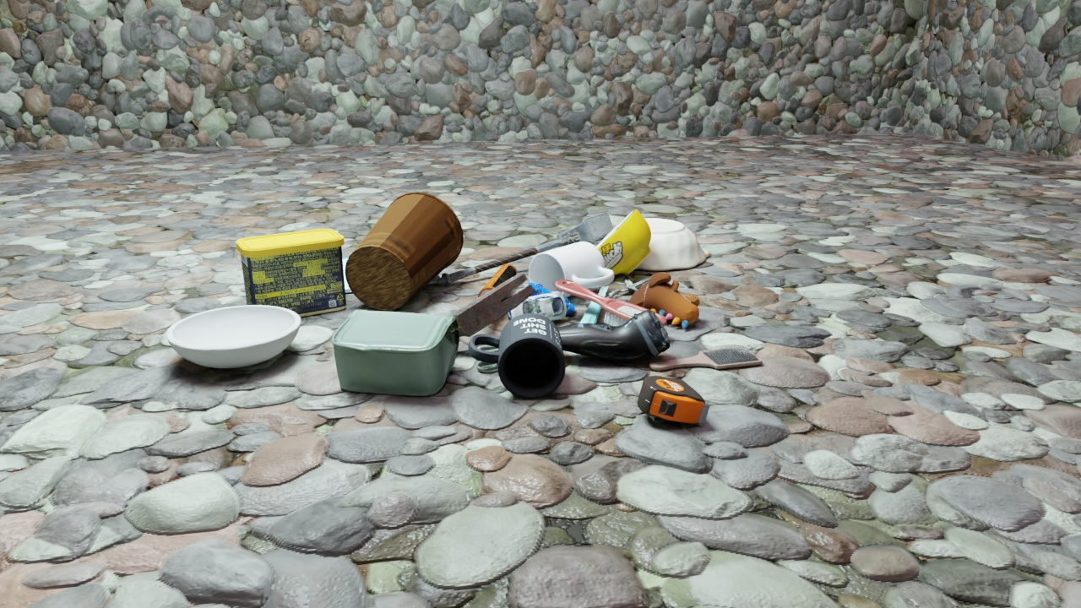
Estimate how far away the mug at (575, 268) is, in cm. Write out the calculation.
Edge pixels: (527, 276), (614, 272)
Actual size: about 12.9 cm
Size in pixels = sqrt((614 - 527)^2 + (276 - 272)^2) = 87 px
Focal length: about 770 px
Distance from the camera = focal length * actual size / size in pixels = 770 * 12.9 / 87 = 114.2 cm
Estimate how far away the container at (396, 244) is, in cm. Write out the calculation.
Edge pixels: (357, 297), (449, 206)
Actual size: about 19.1 cm
Size in pixels = sqrt((449 - 357)^2 + (297 - 206)^2) = 129 px
Distance from the camera = focal length * actual size / size in pixels = 770 * 19.1 / 129 = 114.0 cm
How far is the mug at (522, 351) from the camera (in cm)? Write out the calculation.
Edge pixels: (468, 353), (563, 353)
Actual size: about 10.4 cm
Size in pixels = 563 - 468 = 95 px
Distance from the camera = focal length * actual size / size in pixels = 770 * 10.4 / 95 = 84.3 cm
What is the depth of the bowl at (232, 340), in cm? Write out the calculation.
Edge pixels: (167, 343), (301, 324)
Actual size: about 16.0 cm
Size in pixels = sqrt((301 - 167)^2 + (343 - 324)^2) = 135 px
Distance from the camera = focal length * actual size / size in pixels = 770 * 16.0 / 135 = 91.3 cm
